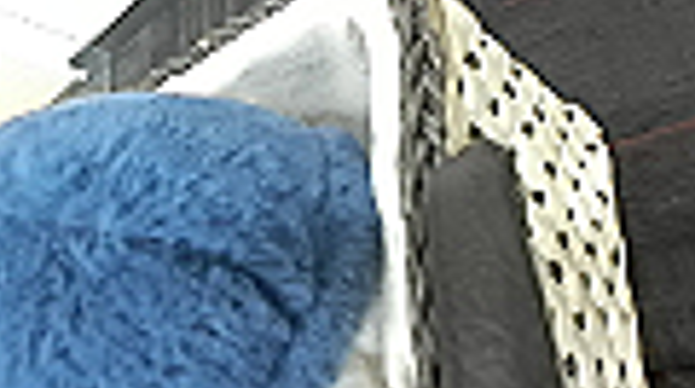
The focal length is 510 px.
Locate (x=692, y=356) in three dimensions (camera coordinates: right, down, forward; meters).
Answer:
(0.466, 0.219, 0.672)

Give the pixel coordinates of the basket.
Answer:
(541, 188)

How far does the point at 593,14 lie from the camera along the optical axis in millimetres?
821

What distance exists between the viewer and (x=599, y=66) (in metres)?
0.804

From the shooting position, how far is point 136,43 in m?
1.894

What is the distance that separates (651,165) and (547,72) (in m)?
0.231

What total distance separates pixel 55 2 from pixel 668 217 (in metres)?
1.816

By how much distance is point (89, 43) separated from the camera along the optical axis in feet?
6.151

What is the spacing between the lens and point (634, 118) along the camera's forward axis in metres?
0.760

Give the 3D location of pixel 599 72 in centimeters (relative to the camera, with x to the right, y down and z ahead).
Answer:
(40.6, -19.6, 80.3)

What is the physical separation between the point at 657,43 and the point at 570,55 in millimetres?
128

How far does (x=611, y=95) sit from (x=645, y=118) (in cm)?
6.5

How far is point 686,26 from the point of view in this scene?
731 millimetres

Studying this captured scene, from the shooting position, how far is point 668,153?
0.723 meters

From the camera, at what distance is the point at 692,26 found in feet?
2.382
